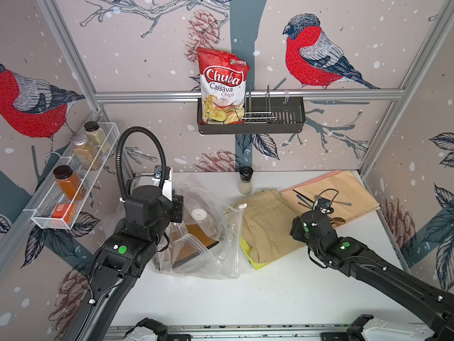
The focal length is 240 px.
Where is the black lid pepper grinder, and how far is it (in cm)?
(246, 172), 107.8 cm
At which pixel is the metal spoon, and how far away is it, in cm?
(346, 203), 112.0 cm
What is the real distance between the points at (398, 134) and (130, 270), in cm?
112.4
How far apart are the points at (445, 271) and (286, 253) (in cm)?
51.4
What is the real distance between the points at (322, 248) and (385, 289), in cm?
15.1
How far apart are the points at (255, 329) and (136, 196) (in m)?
0.614
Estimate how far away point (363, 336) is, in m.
0.632
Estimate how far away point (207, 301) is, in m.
0.847
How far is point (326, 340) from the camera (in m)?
0.752
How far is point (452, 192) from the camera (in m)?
0.765
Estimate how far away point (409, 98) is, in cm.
94.6
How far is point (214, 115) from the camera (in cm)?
87.8
